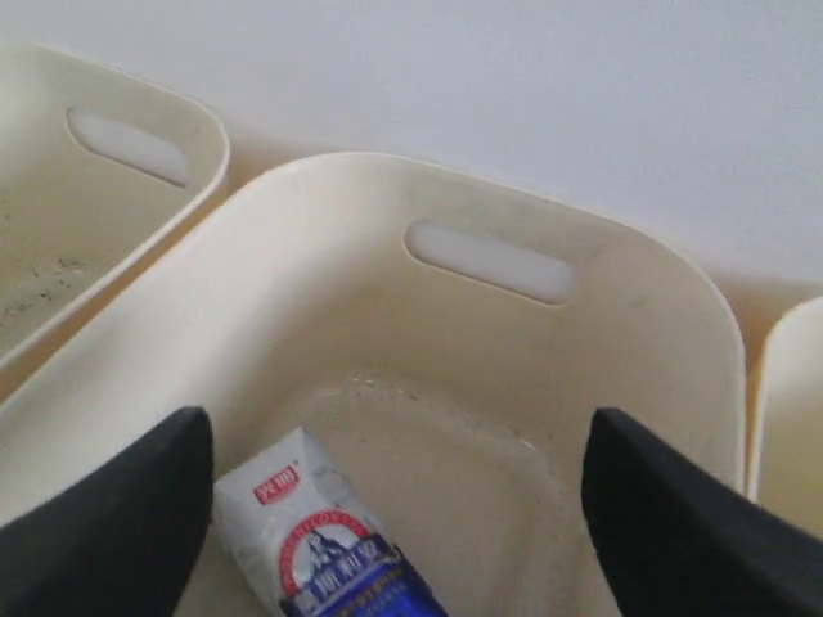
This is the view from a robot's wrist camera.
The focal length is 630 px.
How much more forward travel do the fingers need to be level with the square bin at x=515, y=206?
143 mm.
How should I move, left or right, to get my gripper in line with the small blue-white carton at x=320, y=541?
Left.
distance left right from fingers to the square bin at x=515, y=206?
44 mm right.
How far above or below the gripper's pointing line does the square bin at x=515, y=206 sit in the in-hand camera?
12 mm up.
how far do I still have to push forward to be even with the small blue-white carton at x=320, y=541
82 mm.
